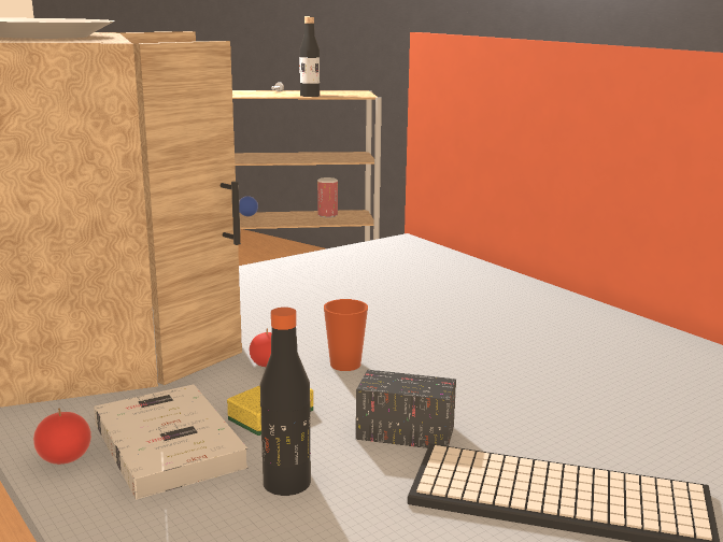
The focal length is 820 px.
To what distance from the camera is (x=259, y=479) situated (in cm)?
105.3

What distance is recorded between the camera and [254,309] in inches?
64.03

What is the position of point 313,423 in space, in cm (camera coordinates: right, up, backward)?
(-6.9, -22.0, -119.2)

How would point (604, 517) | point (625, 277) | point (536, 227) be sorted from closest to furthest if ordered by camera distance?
1. point (604, 517)
2. point (625, 277)
3. point (536, 227)

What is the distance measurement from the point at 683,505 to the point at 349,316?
0.572 metres

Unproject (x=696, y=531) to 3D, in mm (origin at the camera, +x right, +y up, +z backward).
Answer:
(380, -296, -921)

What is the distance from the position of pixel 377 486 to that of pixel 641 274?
2.649 ft

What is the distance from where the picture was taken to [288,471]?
1008 millimetres

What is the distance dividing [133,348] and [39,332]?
0.136m

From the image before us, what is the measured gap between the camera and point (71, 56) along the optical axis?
112.1 cm

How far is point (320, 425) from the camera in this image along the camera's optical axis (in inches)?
46.69

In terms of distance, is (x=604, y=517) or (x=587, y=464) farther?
(x=587, y=464)

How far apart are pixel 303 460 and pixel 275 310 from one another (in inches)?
7.58

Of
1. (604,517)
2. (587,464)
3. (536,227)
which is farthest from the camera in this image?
(536,227)

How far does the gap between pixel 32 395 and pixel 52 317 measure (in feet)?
0.411

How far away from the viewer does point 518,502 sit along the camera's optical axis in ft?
3.198

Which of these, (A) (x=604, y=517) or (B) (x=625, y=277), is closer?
(A) (x=604, y=517)

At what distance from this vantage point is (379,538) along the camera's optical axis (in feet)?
3.077

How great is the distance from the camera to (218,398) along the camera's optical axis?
1.264 metres

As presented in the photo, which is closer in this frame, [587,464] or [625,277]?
[587,464]

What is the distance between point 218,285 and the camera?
1.346 meters

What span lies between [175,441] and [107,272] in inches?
11.47

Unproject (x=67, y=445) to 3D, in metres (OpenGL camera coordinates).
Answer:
(-0.372, -0.221, -1.056)
